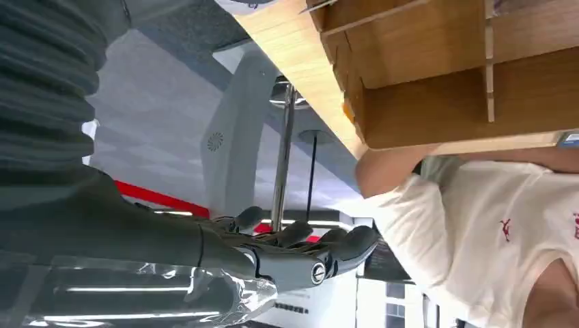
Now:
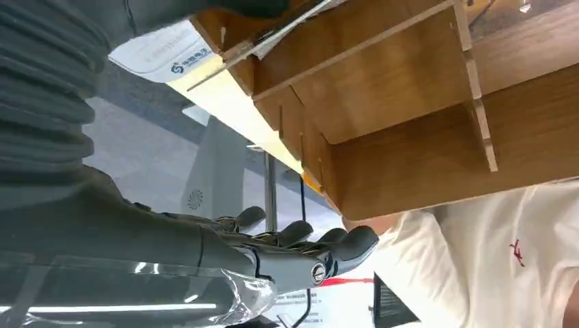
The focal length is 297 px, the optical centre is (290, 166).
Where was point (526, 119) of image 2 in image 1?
[527, 86]
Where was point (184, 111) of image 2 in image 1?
[214, 55]
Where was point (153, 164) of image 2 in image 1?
[176, 104]
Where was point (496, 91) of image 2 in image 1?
[508, 60]
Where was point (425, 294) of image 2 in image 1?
[414, 251]
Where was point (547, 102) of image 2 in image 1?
[546, 74]
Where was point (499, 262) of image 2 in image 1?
[487, 234]
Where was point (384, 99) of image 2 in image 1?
[418, 55]
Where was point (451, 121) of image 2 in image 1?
[468, 81]
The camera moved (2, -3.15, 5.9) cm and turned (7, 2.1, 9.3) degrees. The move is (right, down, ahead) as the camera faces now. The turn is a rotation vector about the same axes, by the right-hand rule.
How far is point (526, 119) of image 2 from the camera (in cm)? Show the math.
Same point in image 1: (527, 86)
Lens distortion: small
With the camera's turn undone = (527, 86) rotated by (-7, -2.1, -9.3) degrees = (491, 91)
Parallax in x = 491 - 526 = -35 px
Pixels from centre = 491 - 290 = 201 px
Depth = (focal length · move right - pixels from centre · move ahead) / parallax = (297 · 2 - 201 · 5.9) / (-35) = (594 - 1185.9) / (-35) = -591.9 / (-35) = 16.9 cm
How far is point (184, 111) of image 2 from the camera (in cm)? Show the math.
Same point in image 1: (214, 55)
Lens distortion: small
With the camera's turn undone = (214, 55) rotated by (-7, -2.1, -9.3) degrees = (191, 108)
Parallax in x = 191 - 184 = 7 px, too small to triangulate
Estimated depth ≈ 153.2 cm
